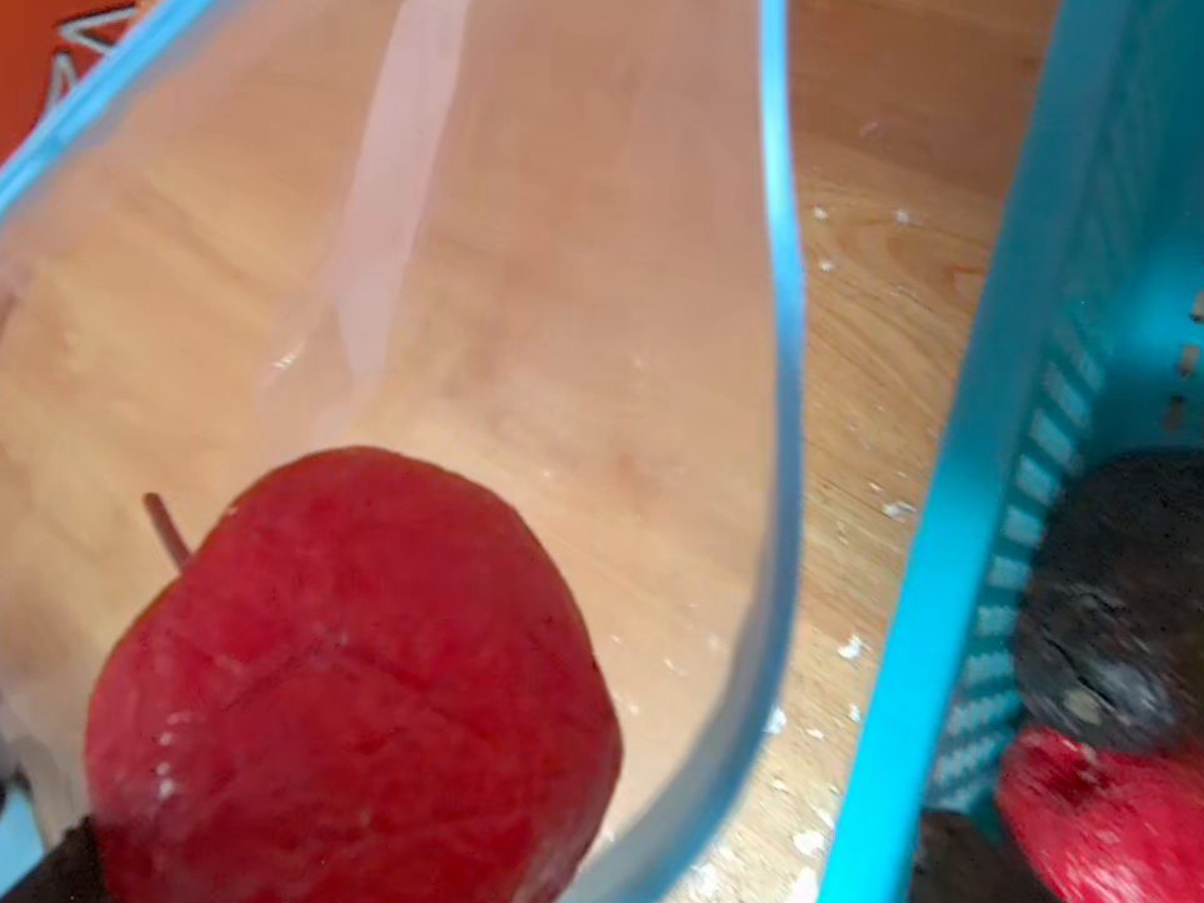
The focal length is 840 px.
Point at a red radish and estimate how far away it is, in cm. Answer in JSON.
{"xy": [354, 748], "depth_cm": 7.7}
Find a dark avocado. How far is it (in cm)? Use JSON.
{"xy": [1163, 560], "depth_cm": 18.8}
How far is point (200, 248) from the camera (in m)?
0.451
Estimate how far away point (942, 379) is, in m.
0.274
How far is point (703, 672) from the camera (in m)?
0.296
